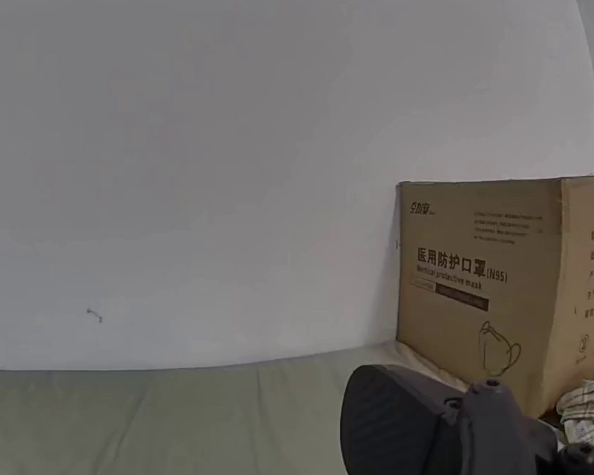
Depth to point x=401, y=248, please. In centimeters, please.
131.2
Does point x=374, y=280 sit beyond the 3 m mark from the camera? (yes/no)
No.
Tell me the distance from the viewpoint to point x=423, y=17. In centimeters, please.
128.5
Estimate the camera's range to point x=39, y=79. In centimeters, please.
86.8
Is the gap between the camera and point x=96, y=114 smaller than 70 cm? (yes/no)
No.
